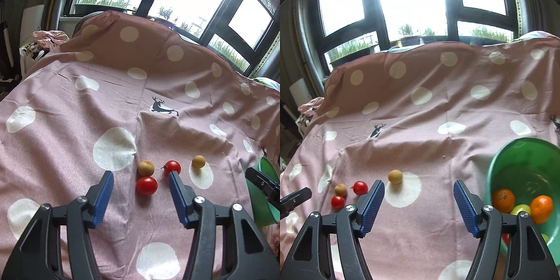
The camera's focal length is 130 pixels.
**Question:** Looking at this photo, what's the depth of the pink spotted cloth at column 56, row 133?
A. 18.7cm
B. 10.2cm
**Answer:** A. 18.7cm

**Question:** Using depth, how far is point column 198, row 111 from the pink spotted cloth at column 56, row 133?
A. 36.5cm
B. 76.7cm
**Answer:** A. 36.5cm

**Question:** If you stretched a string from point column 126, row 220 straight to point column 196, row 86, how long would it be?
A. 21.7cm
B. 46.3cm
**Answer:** B. 46.3cm

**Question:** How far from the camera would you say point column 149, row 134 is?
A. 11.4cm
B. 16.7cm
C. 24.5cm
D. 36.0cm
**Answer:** C. 24.5cm

